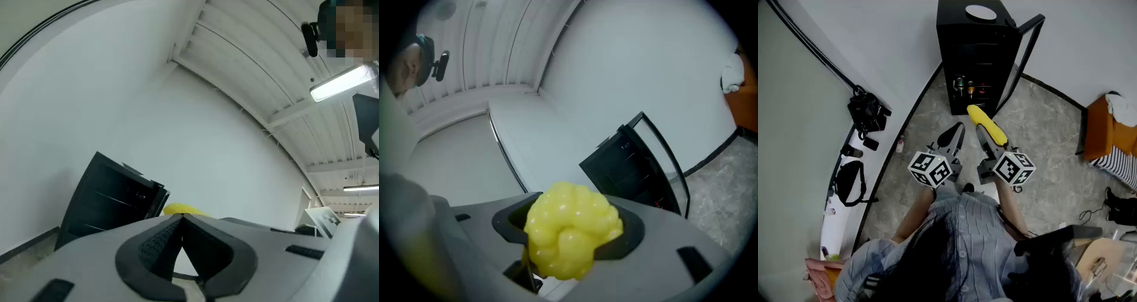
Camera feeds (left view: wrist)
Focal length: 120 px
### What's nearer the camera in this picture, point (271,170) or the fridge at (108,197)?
The fridge at (108,197).

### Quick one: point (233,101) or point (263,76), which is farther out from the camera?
Point (233,101).

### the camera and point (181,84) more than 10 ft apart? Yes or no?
No.

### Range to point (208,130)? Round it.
Roughly 5 ft.

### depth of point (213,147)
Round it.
Roughly 5 ft.

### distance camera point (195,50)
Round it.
Roughly 5 ft.

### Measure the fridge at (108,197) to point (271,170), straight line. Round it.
Roughly 8 ft.

